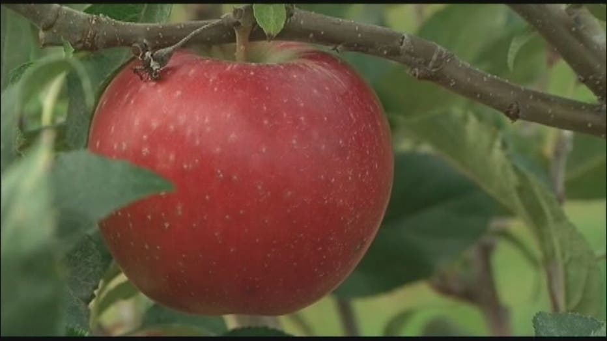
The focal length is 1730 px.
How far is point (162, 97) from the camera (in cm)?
45.5
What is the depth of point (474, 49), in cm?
64.1
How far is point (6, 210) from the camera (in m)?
0.37
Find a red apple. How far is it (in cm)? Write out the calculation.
Location: (247, 179)
Edge pixels: (101, 224), (391, 156)
Size in pixels = sqrt((391 - 101)^2 + (224 - 156)^2) = 298 px
True size: about 7.8 cm
Depth = focal length * true size / size in pixels = 1730 * 7.8 / 298 = 45.3 cm
